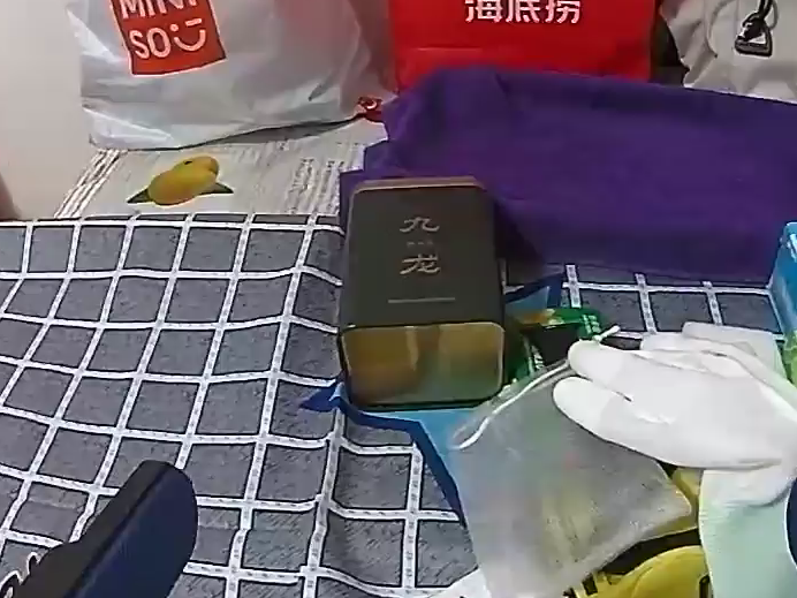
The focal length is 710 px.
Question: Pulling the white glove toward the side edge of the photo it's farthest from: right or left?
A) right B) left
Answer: B)

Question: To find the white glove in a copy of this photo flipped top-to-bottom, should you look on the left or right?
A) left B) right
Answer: B)

